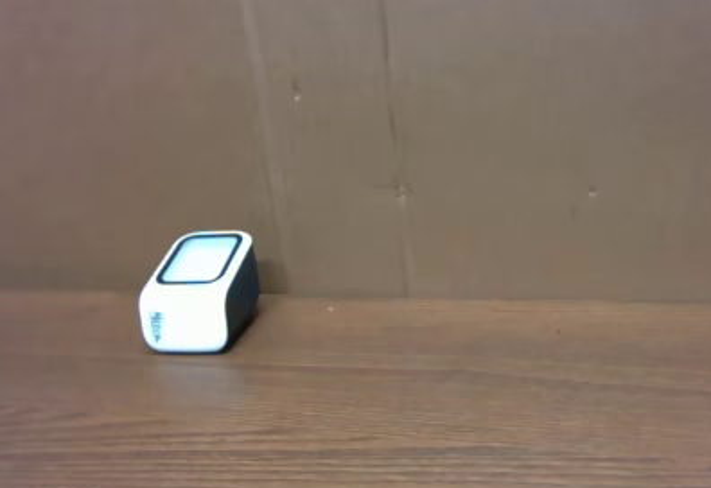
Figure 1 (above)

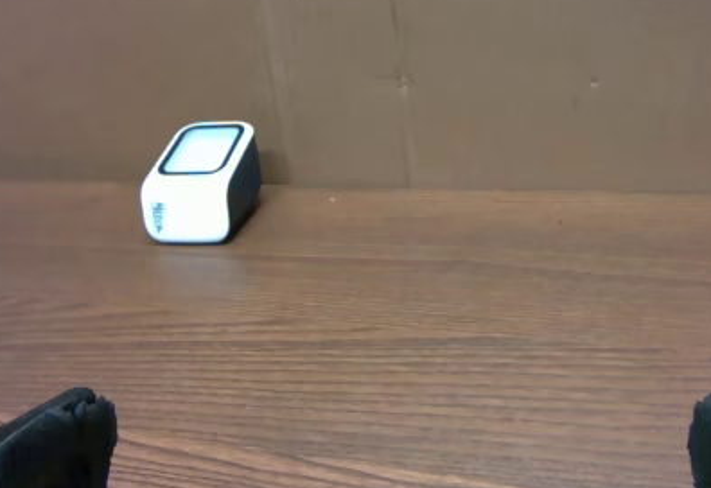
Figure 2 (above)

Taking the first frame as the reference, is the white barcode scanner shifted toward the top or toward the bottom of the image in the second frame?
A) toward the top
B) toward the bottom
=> A) toward the top
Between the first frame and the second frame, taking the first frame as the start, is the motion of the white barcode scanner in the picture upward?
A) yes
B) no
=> A) yes
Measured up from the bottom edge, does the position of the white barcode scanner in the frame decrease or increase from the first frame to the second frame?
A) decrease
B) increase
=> B) increase
